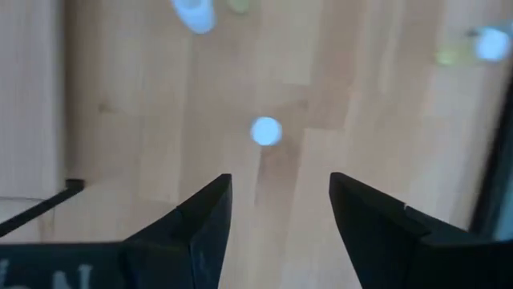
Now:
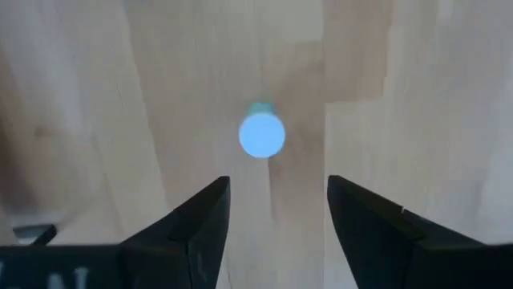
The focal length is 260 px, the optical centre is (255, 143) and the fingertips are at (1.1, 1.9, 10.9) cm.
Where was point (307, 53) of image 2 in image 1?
[296, 93]
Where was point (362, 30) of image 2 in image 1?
[333, 85]
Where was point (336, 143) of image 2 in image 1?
[308, 158]
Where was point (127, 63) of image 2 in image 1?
[180, 75]
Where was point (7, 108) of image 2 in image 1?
[85, 85]
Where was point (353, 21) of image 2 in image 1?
[328, 78]
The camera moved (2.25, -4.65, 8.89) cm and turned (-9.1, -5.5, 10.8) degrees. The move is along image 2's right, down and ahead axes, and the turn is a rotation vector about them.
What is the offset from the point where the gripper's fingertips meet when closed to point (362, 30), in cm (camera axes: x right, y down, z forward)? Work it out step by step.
In image 1: (333, 85)
Lens distortion: small
With the camera's turn undone = (333, 85) rotated by (9.1, 5.5, -10.8) degrees = (349, 19)
Parallax in x = 349 - 362 = -13 px
Pixels from centre = 349 - 255 = 94 px
Depth = (focal length * move right - pixels from centre * move ahead) / parallax = (260 * 2.25 - 94 * 8.89) / (-13) = (585 - 835.66) / (-13) = -250.66 / (-13) = 19.3 cm
Right of the camera ~ 8.1 cm
Down from the camera ~ -8.5 cm
Offset = (right, down, depth) - fingertips = (8.1, -8.5, 19.3) - (1.1, 1.9, 10.9) = (7.0, -10.4, 8.4) cm
Is that point where the fingertips would close? no
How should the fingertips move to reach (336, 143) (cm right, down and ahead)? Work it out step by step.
In image 1: (308, 158)
Lens distortion: small
With the camera's turn undone = (308, 158) rotated by (9.1, 5.5, -10.8) degrees = (333, 104)
Parallax in y = 104 - 143 = -39 px
Pixels from centre = 104 - 143 = -39 px
Depth = (focal length * move down - pixels from centre * move ahead) / parallax = (260 * (-4.65) - (-39) * 8.89) / (-39) = (-1209 - (-346.71)) / (-39) = -862.29 / (-39) = 22.1 cm
Right of the camera = (x - centre x) * depth / focal length = (336 - 255) * 22.1 / 260 = 6.9 cm
Down from the camera = (y - centre y) * depth / focal length = (143 - 143) * 22.1 / 260 = 0.0 cm
Offset = (right, down, depth) - fingertips = (6.9, 0.0, 22.1) - (1.1, 1.9, 10.9) = (5.8, -1.9, 11.2) cm
Is that point where the fingertips would close? no
